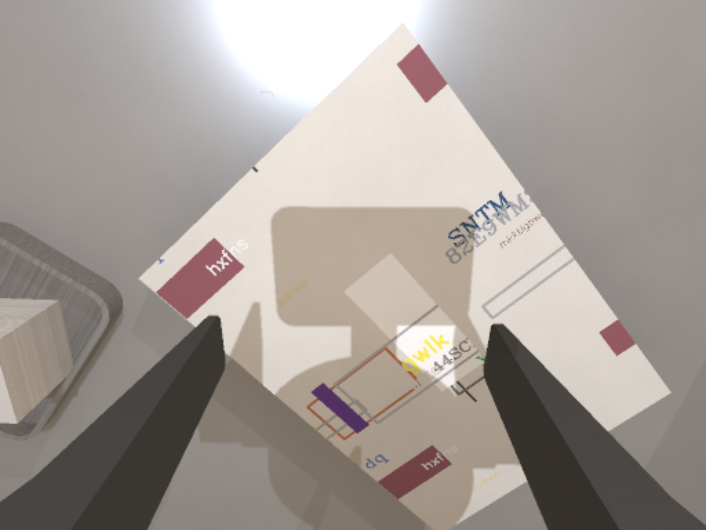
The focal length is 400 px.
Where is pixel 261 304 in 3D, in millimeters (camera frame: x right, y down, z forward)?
(-36, 15, 157)

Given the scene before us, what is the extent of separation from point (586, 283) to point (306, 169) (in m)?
0.116

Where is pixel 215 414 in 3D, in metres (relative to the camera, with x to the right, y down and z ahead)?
(-0.069, 0.075, 0.202)

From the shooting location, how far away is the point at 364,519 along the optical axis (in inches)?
9.06

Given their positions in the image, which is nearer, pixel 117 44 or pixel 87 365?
pixel 117 44

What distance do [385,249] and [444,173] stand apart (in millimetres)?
34

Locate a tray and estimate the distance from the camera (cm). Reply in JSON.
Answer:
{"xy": [72, 308], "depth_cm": 17.7}

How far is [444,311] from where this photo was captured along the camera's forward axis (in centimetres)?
16.0

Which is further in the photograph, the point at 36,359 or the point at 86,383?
the point at 86,383

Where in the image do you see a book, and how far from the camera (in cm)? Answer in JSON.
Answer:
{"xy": [400, 287], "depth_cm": 15.6}

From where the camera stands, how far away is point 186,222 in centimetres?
16.8

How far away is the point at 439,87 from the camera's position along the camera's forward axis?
13.2 cm

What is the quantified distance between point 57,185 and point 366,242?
126mm

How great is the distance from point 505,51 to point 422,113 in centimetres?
4.6

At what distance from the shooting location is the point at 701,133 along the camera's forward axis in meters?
0.161

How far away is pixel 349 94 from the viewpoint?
0.433 feet

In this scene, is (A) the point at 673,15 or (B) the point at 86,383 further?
(B) the point at 86,383

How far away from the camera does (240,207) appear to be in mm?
144

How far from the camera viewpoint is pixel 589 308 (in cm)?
16.2
